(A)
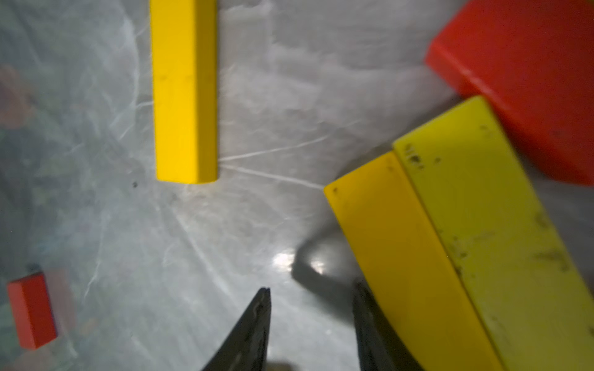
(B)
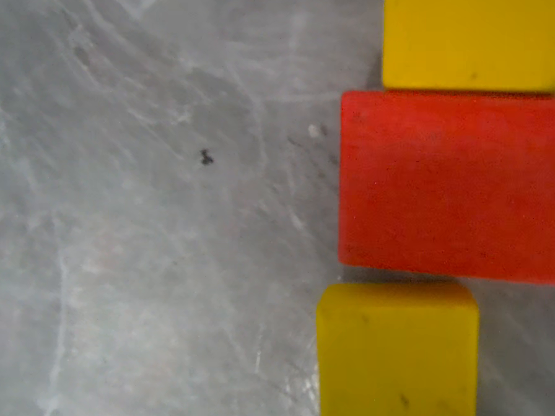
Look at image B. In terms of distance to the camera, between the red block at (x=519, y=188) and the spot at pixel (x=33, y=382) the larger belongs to the spot at pixel (x=33, y=382).
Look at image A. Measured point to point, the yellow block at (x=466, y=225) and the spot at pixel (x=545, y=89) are 43 millimetres apart.
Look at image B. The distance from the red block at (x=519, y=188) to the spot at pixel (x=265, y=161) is 52 millimetres.
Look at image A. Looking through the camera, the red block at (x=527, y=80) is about 61 millimetres away.
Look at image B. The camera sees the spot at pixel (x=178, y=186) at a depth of 102 millimetres.
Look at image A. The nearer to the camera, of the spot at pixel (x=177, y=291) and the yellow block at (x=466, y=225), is the yellow block at (x=466, y=225).
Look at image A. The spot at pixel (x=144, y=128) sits 134 millimetres from the camera.
